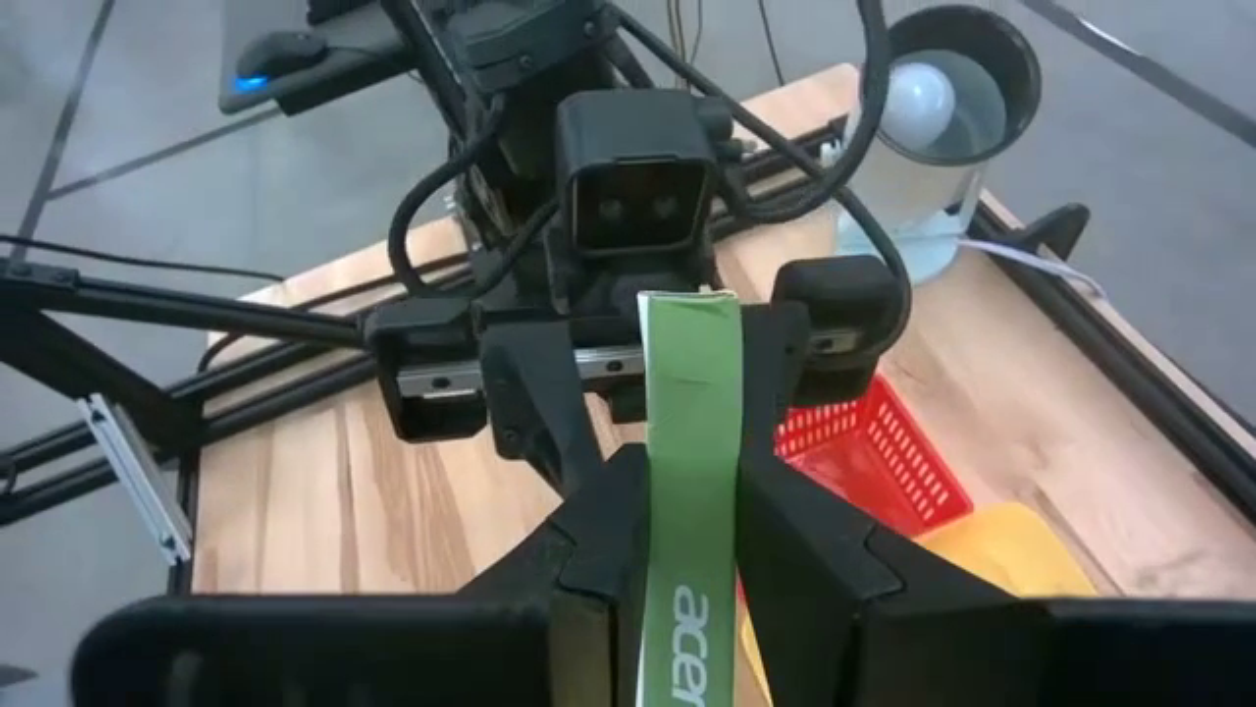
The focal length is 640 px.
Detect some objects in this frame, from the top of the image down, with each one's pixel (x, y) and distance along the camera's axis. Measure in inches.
1. black computer mouse: [273, 54]; 32.6 in
2. red plastic basket: [868, 452]; 18.5 in

